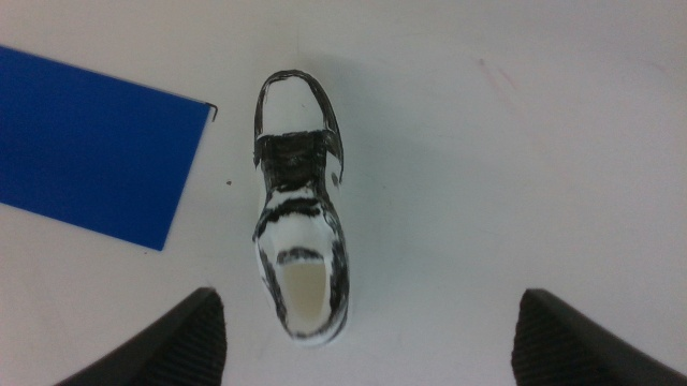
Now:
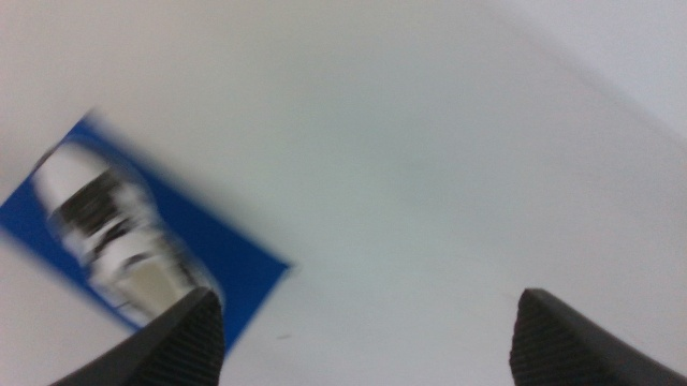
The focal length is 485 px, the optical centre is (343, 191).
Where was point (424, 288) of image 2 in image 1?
[381, 94]
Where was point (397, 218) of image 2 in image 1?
[330, 22]
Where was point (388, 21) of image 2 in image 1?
out of view
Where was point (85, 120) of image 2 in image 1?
out of view
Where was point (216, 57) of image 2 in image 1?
out of view
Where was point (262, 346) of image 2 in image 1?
[212, 207]
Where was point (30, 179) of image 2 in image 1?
out of view
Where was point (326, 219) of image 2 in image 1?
[246, 48]
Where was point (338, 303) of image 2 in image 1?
hidden
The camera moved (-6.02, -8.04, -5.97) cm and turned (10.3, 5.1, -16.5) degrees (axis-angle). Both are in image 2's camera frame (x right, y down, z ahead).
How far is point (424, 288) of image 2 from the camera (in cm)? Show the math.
Match in image 1: (381, 94)
Lens distortion: small
With the camera's turn undone = (381, 94) rotated by (-10.3, -5.1, 16.5) degrees = (351, 190)
Disparity in y = 190 - 288 = -98 px
Pixels from centre = 190 - 191 = -1 px
Depth = (focal length * move down - pixels from centre * move ahead) / disparity = (485 * (-8.04) - (-1) * (-5.97)) / (-98) = (-3899.4 - 5.97) / (-98) = -3905.37 / (-98) = 39.9 cm
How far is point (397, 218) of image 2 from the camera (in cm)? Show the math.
Match in image 1: (330, 22)
Lens distortion: small
With the camera's turn undone = (330, 22) rotated by (-10.3, -5.1, 16.5) degrees = (323, 111)
Disparity in y = 111 - 218 = -107 px
Pixels from centre = 111 - 191 = -80 px
Depth = (focal length * move down - pixels from centre * move ahead) / disparity = (485 * (-8.04) - (-80) * (-5.97)) / (-107) = (-3899.4 - 477.6) / (-107) = -4377 / (-107) = 40.9 cm
